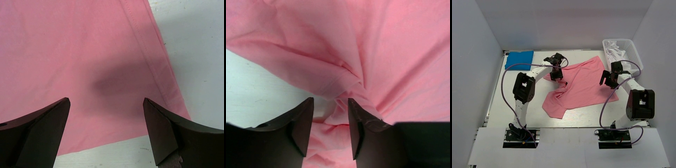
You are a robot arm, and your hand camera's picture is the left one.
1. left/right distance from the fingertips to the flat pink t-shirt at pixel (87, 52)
2.6 cm to the left
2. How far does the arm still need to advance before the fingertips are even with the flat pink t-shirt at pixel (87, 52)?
roughly 6.5 cm
